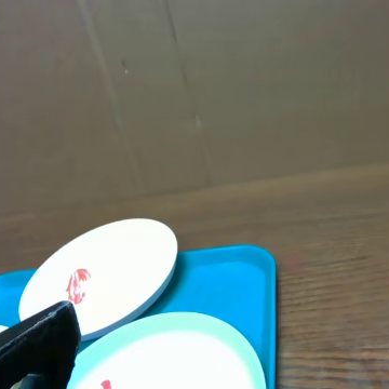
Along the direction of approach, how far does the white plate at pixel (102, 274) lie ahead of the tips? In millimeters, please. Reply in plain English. Along the tool axis, the white plate at pixel (102, 274) sits beyond the tool tip by 282 millimeters.
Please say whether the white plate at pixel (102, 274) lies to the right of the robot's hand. no
